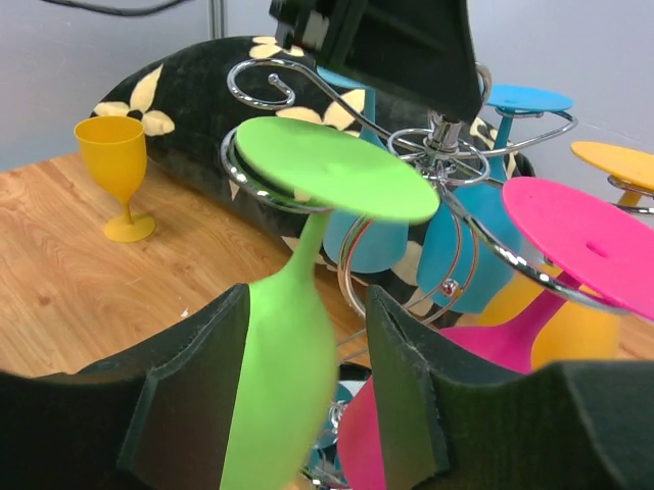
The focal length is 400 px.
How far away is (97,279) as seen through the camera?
53.4 cm

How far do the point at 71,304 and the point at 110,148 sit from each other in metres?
0.203

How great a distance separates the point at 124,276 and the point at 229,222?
7.37 inches

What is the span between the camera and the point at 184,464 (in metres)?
0.083

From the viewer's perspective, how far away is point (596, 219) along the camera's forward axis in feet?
0.468

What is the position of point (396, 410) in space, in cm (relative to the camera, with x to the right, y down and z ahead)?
(1.7, 3.9, 9.1)

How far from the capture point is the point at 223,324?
0.369 feet

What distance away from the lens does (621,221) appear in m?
0.147

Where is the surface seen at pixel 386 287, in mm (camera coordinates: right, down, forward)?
(68, 49, 431)

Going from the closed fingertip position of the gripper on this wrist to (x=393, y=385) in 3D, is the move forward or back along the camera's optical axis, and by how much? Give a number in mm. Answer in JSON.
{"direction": "back", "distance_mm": 54}

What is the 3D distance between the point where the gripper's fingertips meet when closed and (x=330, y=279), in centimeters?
44.3

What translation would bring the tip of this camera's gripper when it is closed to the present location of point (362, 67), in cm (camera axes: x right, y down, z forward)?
(2.1, -8.8, 0.7)

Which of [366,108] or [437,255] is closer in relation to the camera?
[437,255]

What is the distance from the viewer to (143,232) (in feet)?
2.020

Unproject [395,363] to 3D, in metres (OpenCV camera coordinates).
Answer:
(0.017, 0.028, 0.092)

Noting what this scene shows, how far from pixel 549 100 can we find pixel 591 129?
386 mm

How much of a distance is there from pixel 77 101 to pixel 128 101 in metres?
0.229

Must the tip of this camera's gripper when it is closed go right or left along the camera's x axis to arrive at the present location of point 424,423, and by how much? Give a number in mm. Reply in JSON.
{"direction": "right", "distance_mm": 24}

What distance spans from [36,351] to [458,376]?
1.706ft

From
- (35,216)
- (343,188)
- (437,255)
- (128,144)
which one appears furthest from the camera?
(35,216)

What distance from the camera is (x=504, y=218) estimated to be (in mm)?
297

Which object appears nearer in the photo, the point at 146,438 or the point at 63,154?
the point at 146,438

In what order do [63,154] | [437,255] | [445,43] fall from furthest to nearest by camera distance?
1. [63,154]
2. [437,255]
3. [445,43]

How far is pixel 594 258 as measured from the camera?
4.73 inches

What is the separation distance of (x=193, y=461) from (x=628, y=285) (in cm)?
12.4

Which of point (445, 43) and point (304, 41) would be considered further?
point (445, 43)

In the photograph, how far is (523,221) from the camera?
12.6 cm
